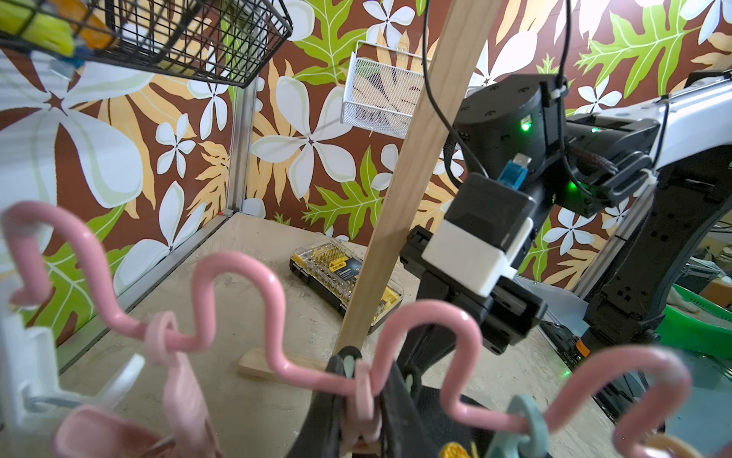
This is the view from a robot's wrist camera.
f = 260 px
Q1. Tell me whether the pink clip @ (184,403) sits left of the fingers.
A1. Yes

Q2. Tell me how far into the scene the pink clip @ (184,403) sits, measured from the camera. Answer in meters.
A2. Approx. 0.089 m

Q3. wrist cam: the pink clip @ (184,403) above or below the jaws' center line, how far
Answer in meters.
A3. Down by 0.004 m

